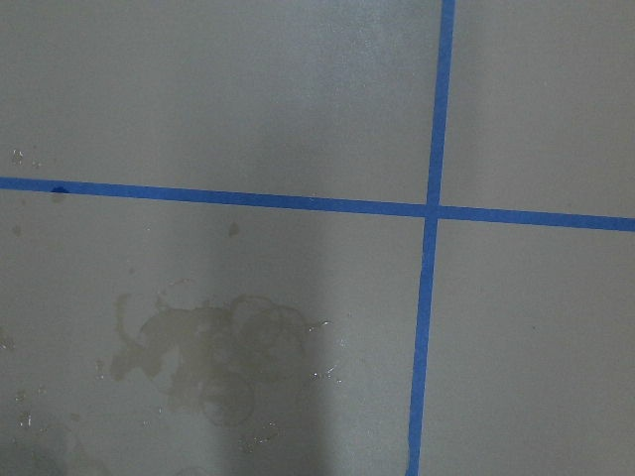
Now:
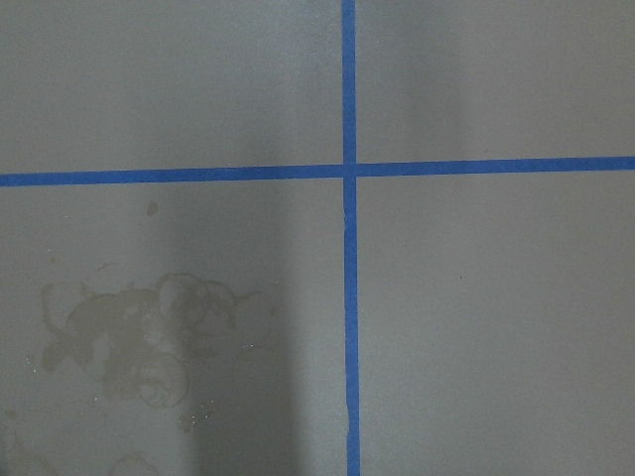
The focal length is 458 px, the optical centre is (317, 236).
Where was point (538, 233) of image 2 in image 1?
[616, 291]
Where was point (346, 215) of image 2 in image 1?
[425, 255]
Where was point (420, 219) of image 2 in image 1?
[498, 266]
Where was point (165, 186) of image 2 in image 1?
[248, 210]
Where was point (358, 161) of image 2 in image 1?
[442, 203]
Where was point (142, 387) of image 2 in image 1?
[206, 403]
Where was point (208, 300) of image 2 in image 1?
[280, 325]
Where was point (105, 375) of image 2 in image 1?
[171, 388]
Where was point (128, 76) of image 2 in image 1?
[222, 100]
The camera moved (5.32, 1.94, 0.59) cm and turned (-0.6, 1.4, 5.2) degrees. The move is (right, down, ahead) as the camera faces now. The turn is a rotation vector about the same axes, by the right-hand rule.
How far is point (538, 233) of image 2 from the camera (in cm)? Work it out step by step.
In image 1: (616, 291)
Lens distortion: small
With the camera's turn undone = (616, 291) rotated by (0.6, -1.4, -5.2) degrees = (603, 259)
Disparity in x = 603 − 538 = 65 px
Pixels from centre = 603 − 317 = 286 px
Depth = (focal length × move right − pixels from centre × move ahead) / disparity = (458 × 5.32 − 286 × 0.59) / 65 = (2436.56 − 168.74) / 65 = 2267.82 / 65 = 34.9 cm
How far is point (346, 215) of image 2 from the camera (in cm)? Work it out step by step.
In image 1: (425, 255)
Lens distortion: small
With the camera's turn undone = (425, 255) rotated by (0.6, -1.4, -5.2) degrees = (414, 241)
Disparity in x = 414 − 346 = 68 px
Pixels from centre = 414 − 317 = 97 px
Depth = (focal length × move right − pixels from centre × move ahead) / disparity = (458 × 5.32 − 97 × 0.59) / 68 = (2436.56 − 57.23) / 68 = 2379.33 / 68 = 35.0 cm
